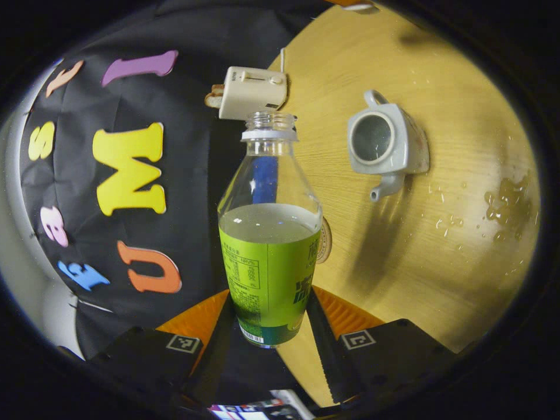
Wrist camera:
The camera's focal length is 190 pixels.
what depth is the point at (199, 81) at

43.6 cm

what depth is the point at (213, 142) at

53.2 cm

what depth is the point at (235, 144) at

56.3 cm

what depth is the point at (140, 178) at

48.3 cm

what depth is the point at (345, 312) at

9.6 cm

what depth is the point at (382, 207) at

20.6 cm

